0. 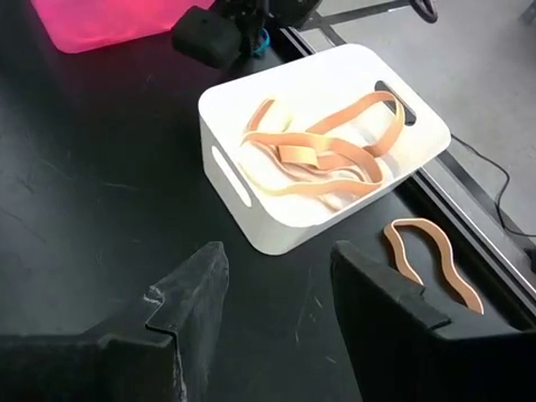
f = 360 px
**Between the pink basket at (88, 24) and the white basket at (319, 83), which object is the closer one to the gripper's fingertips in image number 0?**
The white basket

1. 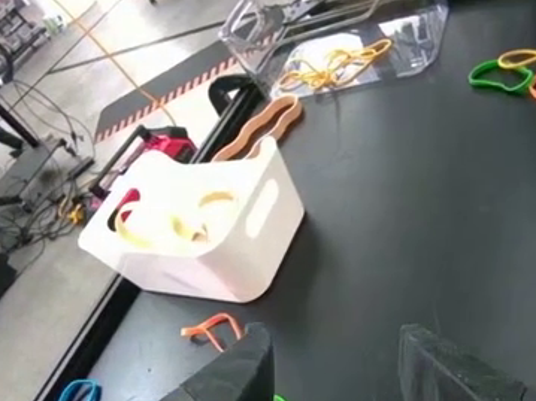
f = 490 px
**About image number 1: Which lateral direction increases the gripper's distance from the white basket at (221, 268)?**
Right

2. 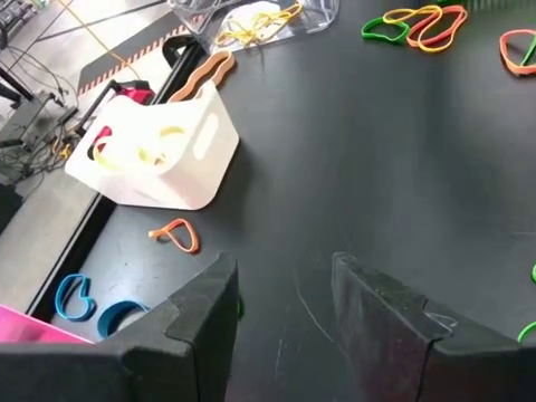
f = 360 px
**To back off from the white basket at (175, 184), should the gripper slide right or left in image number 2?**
Right

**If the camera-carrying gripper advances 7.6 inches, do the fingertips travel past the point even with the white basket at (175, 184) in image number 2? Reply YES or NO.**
NO

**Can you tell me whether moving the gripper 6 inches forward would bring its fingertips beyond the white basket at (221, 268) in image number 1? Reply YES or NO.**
NO

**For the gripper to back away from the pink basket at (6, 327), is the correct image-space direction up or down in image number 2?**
Up

